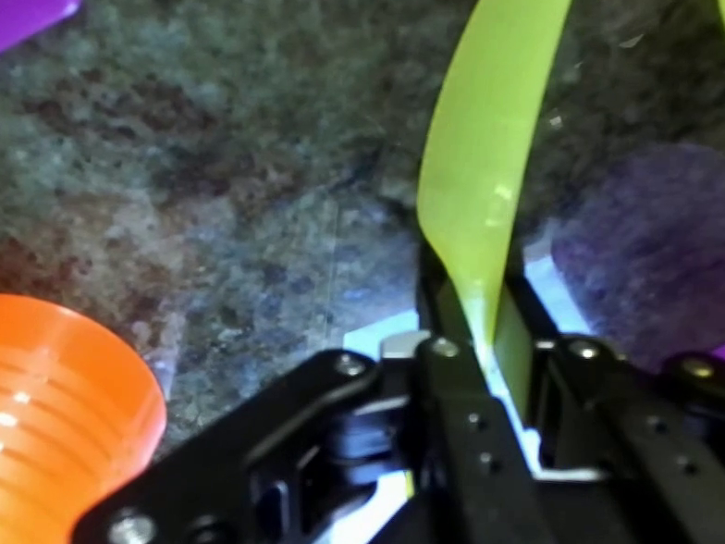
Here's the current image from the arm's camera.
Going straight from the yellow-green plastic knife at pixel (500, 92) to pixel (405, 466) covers 0.077 m.
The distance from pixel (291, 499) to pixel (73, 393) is 0.086 m.
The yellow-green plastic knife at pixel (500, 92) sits 0.140 m from the camera.
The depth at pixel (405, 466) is 0.126 m.
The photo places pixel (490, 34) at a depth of 0.135 m.
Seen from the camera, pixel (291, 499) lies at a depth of 0.105 m.
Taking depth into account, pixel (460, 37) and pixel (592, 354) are 0.067 m apart.
